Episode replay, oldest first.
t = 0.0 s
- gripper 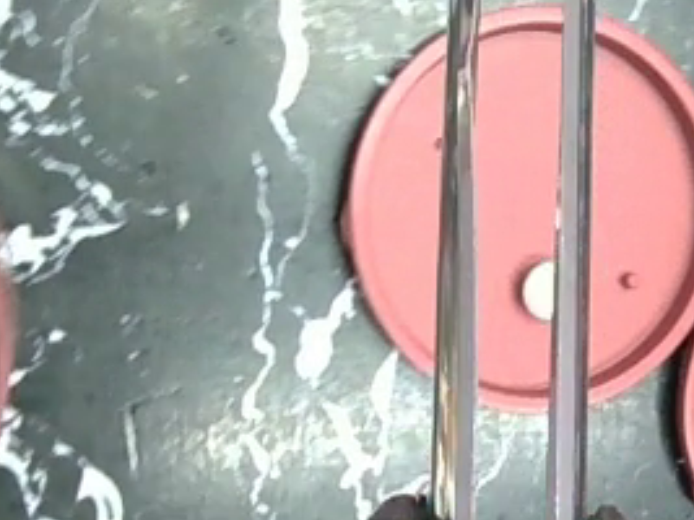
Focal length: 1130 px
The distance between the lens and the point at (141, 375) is 0.392 metres.
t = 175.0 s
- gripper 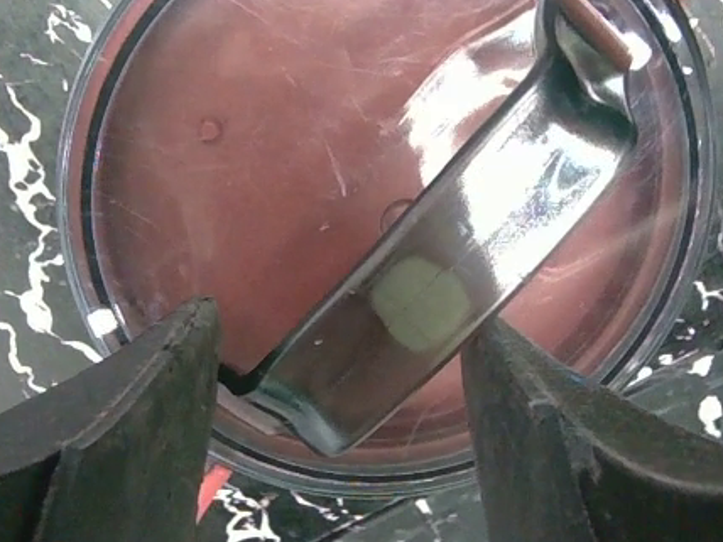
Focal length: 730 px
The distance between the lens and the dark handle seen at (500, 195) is 0.122 metres.
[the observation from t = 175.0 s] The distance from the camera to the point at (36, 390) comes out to 0.356 metres.
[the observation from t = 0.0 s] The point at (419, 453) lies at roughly 0.414 metres from the camera.
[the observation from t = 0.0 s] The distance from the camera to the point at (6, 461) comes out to 0.385 metres.
